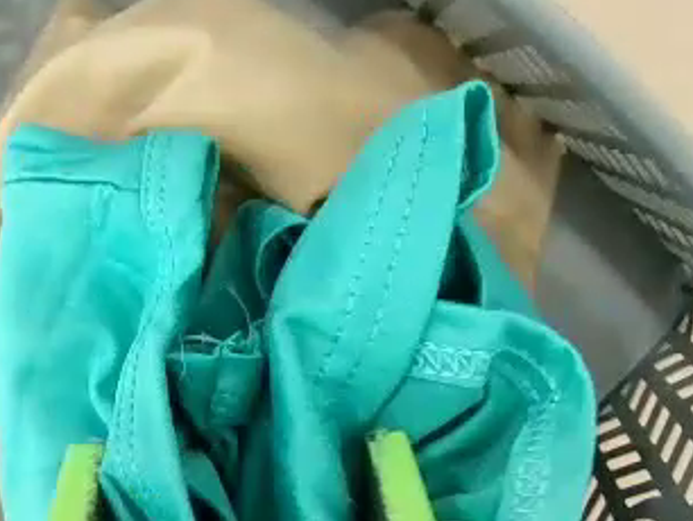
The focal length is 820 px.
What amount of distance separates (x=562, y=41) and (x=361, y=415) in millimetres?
81

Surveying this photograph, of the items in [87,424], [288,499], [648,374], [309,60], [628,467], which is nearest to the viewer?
[288,499]

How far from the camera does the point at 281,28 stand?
0.653ft

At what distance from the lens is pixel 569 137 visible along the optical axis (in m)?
0.237

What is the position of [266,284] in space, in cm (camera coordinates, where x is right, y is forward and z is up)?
(-1.7, 17.5, -0.5)

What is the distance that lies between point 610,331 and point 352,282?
15.9 cm

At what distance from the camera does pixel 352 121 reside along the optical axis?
19.1 centimetres

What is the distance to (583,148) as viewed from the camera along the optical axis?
0.779ft

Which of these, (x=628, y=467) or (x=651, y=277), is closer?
(x=628, y=467)

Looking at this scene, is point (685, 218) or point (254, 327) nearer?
point (254, 327)

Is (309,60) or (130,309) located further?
(309,60)

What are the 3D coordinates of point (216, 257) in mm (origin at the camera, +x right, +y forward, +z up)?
(-28, 177, 1)

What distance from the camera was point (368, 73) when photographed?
210 mm

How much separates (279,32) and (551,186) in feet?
0.361

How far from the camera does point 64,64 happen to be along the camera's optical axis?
0.189m

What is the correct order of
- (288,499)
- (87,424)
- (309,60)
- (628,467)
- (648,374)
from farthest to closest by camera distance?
(648,374) > (628,467) > (309,60) > (87,424) > (288,499)

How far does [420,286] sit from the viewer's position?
0.163m

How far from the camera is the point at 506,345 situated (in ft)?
0.545

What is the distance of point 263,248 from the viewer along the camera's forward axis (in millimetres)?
175

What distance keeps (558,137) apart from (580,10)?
4.7 centimetres

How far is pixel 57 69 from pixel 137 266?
0.205ft

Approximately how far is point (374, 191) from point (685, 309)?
0.165 m

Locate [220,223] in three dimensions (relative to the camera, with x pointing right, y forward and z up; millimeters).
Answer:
(-28, 186, 8)
